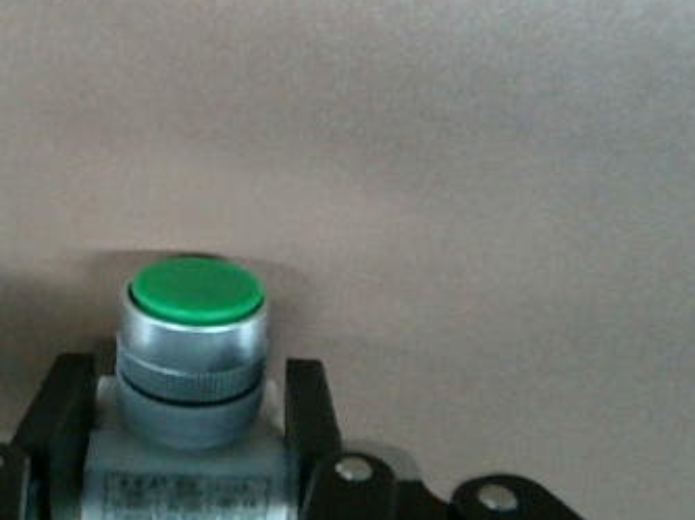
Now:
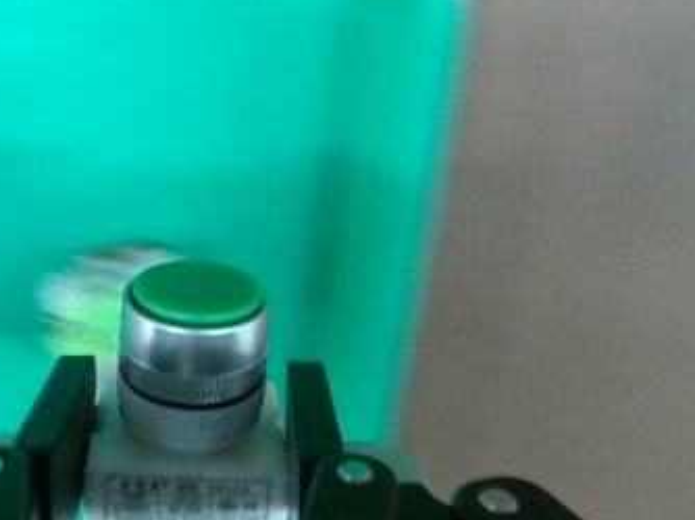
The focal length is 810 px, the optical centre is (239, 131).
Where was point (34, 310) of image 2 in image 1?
out of view
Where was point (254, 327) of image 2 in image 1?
moved
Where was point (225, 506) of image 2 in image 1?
moved
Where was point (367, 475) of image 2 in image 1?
on the gripper
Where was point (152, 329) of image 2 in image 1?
moved
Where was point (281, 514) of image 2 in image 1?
moved
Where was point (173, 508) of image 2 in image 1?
moved
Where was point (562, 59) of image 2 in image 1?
out of view
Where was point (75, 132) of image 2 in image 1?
out of view
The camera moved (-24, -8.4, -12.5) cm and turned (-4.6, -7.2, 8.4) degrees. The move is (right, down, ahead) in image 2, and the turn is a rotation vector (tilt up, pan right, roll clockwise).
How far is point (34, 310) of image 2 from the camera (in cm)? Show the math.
Same point in image 1: out of view, so can't triangulate
Estimated depth ~ 25.9 cm
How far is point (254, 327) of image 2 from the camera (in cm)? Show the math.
Same point in image 1: it moved, so can't triangulate
Estimated depth ~ 14.1 cm
